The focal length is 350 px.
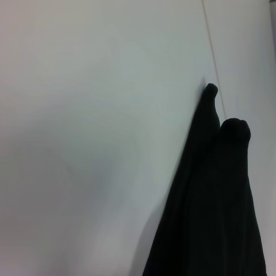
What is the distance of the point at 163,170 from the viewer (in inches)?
9.30

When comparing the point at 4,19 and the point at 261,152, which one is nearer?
the point at 4,19

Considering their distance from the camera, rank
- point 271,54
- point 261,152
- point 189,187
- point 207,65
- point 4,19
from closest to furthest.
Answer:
point 4,19, point 189,187, point 207,65, point 261,152, point 271,54

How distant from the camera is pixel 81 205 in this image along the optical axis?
0.151m

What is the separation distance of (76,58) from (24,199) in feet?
0.218

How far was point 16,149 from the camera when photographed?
0.119 meters

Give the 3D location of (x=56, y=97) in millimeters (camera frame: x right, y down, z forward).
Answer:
(-33, -16, 139)

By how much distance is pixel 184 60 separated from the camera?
0.945 feet

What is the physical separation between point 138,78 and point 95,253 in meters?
0.103

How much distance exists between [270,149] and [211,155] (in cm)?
48.0

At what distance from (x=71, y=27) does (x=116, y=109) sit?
49 mm

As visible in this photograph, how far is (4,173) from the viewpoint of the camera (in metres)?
0.114

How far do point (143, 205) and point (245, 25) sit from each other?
0.436 metres

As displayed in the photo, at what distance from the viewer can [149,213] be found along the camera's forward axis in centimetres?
21.2

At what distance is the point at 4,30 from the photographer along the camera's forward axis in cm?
11.7

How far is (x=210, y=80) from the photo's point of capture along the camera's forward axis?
357 millimetres

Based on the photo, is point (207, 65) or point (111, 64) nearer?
point (111, 64)

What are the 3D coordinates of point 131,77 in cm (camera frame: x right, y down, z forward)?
(-0.4, -3.5, 20.1)

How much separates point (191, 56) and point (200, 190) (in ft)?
0.385

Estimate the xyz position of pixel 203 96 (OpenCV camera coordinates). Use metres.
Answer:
(0.060, -0.038, 0.321)

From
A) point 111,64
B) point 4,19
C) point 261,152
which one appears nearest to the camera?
point 4,19

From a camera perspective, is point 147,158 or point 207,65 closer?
point 147,158

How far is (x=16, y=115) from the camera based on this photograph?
0.392 feet
